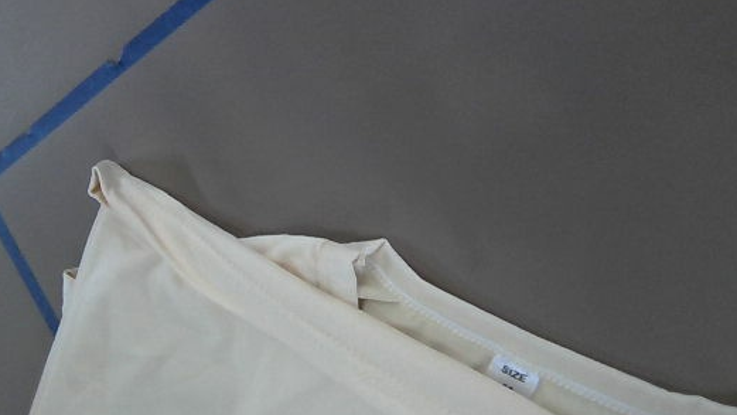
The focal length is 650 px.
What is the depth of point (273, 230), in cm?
30.4
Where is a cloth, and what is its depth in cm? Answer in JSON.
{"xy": [268, 370], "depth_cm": 31.2}
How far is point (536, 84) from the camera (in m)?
0.249
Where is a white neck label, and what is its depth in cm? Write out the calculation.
Location: (515, 377)
Opposite edges: (489, 364), (536, 386)
Size in the image = sqrt((536 - 489)**2 + (386 - 364)**2) = 52 px
Physical size ~ 2.0 cm
Depth = focal length * physical size / size in the image = 650 * 2.0 / 52 = 25.0 cm
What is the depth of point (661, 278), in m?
0.245
